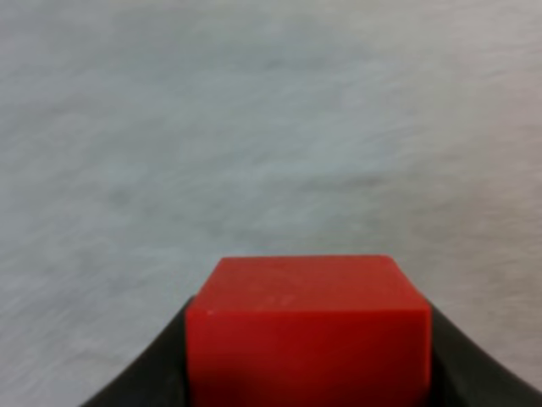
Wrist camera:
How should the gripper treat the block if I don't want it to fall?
Keep a steady, firm grip.
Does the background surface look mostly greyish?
Yes, most of the background looks greyish.
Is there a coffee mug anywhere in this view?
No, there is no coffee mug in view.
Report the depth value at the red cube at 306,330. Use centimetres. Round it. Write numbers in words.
nine centimetres
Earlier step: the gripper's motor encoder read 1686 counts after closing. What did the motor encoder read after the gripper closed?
1686 counts
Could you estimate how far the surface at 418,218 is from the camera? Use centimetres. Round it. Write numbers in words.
thirty-eight centimetres
